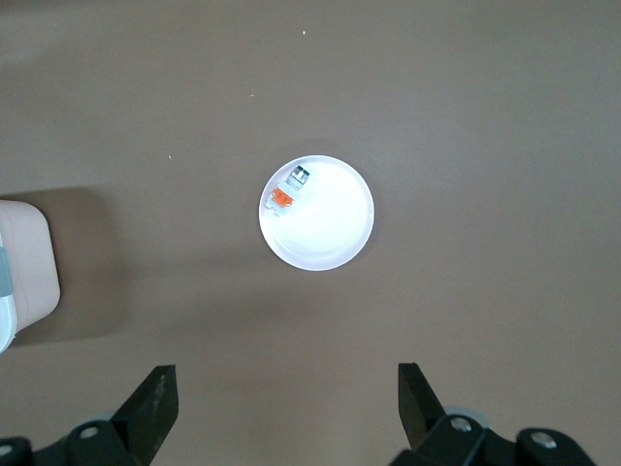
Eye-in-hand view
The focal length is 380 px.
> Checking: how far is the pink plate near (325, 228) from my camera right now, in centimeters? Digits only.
61.7
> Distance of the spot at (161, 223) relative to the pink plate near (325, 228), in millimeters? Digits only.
272
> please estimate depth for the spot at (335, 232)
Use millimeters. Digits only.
617
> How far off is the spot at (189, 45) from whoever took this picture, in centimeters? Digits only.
59.4
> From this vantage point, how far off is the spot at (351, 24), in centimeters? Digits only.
58.7
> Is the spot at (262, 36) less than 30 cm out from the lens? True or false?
false
